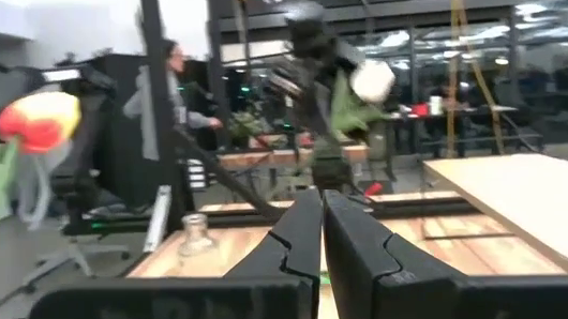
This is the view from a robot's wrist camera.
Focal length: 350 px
[INFO] closer one (the spot at pixel <498, 123>, the spot at pixel <27, 149>): spot at pixel <27, 149>
[INFO] d(the spot at pixel <56, 244>, the spot at pixel <105, 264>) (meters): 0.79
[INFO] the spot at pixel <487, 81> vs the spot at pixel <56, 244> depth delta (meters): 1.17
